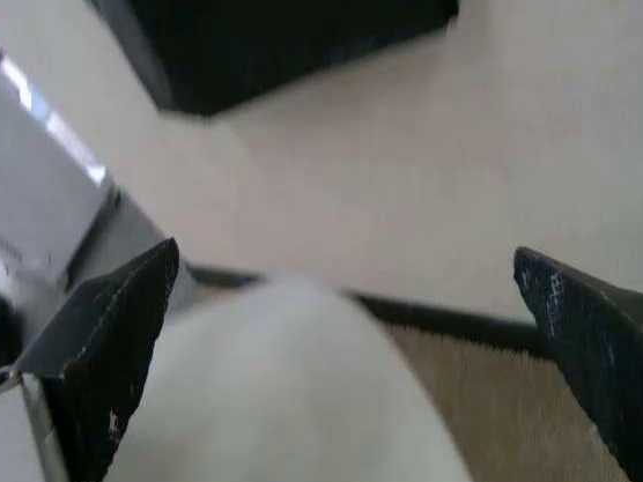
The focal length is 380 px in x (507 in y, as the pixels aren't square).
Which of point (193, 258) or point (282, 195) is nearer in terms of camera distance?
point (282, 195)

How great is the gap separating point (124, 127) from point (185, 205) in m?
0.147

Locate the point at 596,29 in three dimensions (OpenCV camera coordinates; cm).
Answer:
(17.1, -9.9, 24.3)

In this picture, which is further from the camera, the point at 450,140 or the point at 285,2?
the point at 450,140

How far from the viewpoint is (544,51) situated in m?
0.263

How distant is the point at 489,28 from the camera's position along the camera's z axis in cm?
26.7

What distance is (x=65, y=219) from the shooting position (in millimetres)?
1161

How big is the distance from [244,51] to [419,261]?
309 mm

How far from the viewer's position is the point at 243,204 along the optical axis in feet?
1.911

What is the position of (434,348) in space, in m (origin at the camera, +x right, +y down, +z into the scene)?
(0.175, 0.126, 0.595)

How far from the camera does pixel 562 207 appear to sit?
1.138 ft

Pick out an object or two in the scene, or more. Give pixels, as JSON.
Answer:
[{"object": "trash bin", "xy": [281, 397]}]

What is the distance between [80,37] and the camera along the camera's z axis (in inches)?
18.11

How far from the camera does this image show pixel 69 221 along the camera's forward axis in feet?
3.847

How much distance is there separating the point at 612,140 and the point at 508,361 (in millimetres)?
315

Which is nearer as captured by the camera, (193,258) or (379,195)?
(379,195)

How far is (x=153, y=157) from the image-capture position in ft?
1.967

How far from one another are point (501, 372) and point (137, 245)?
1.058m
